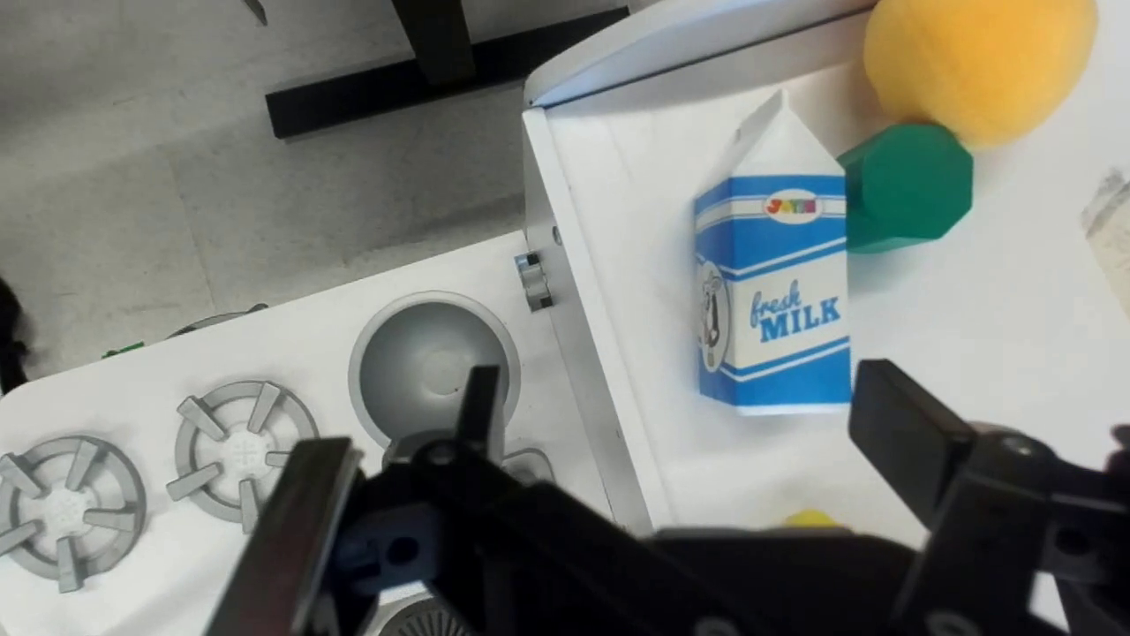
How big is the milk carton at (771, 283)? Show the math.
Real size ≈ 10.5 cm
Endpoints: (765, 102), (776, 413)
Size in pixels = √((776 - 765)² + (413 - 102)²) = 311 px
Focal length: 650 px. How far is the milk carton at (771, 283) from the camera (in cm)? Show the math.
Depth = focal length × real size / size in pixels = 650 × 10.5 / 311 = 21.9 cm
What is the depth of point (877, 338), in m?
0.250
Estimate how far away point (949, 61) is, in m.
0.203
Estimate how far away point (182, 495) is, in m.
0.604
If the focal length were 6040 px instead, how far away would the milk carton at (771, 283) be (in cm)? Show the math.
Depth = focal length × real size / size in pixels = 6040 × 10.5 / 311 = 203.9 cm
